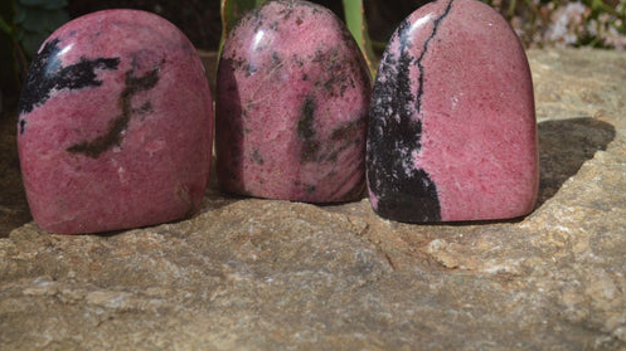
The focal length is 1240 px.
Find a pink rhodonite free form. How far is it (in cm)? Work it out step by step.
Location: (113, 126)
Opposite edges: (93, 232), (136, 13)
Span in the image = √((136 − 93)² + (232 − 13)²) = 223 px
True span ≈ 10.8 cm
Depth = focal length × true span / span in the image = 1240 × 10.8 / 223 = 60.1 cm
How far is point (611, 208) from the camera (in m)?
0.604
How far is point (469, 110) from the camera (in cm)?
60.3
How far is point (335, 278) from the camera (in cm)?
55.9
